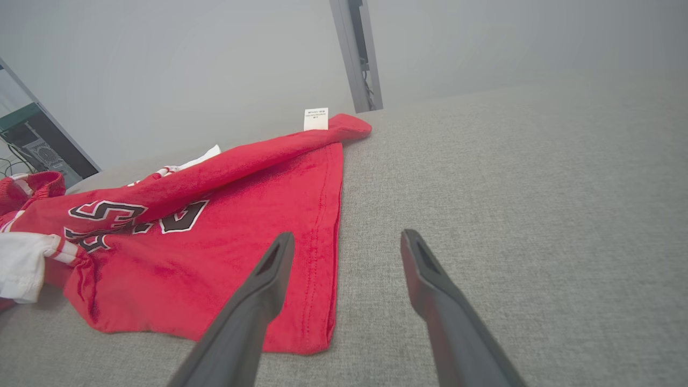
Camera-to-spot at x=539, y=294 range? -> Approx. 0.126 m
Camera-to-garment located at x=226, y=237 range? -> Approx. 0.213 m
Camera-to-spot at x=466, y=183 range? -> Approx. 0.199 m
Camera-to-spot at x=201, y=287 range? -> Approx. 0.180 m
Camera-to-spot at x=332, y=44 range? -> Approx. 0.570 m
Camera-to-spot at x=133, y=104 range? -> Approx. 0.694 m
Check whether the distance from the camera to the spot at x=443, y=88 exceeds 1 m. (yes/no) -> No
how far is the garment located at x=226, y=237 from the spot at x=539, y=294 in real life -> Approx. 0.210 m
